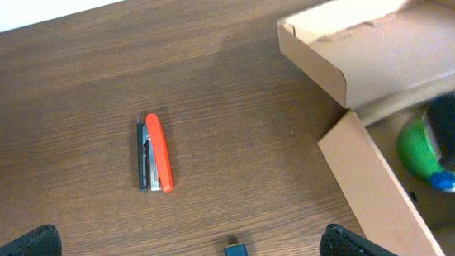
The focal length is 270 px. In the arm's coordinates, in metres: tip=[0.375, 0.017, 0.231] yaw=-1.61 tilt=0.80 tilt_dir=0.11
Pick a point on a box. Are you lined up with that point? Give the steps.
Box: pixel (371, 42)
Spot straight below the gripper: (220, 236)
Offset right in the picture: about 0.179 m
Offset up in the picture: about 0.211 m
Picture right, in the arm's axes = (cos(yaw), sin(yaw)) = (cos(-1.61), sin(-1.61)) = (-0.039, -0.999)
Picture up, in the arm's axes = (-sin(yaw), cos(yaw)) = (0.999, -0.039)
Move = offset right * picture right + offset up * picture up = 0.179 * (-0.039, -0.999) + 0.211 * (0.999, -0.039) = (0.204, -0.187) m
Goal = tip + move = (0.375, 0.017) + (0.204, -0.187) = (0.579, -0.170) m
Distance to move = sqrt(0.204^2 + (-0.187)^2) = 0.277 m
Lined up (within 0.02 m)? 0.277 >= 0.02, so no
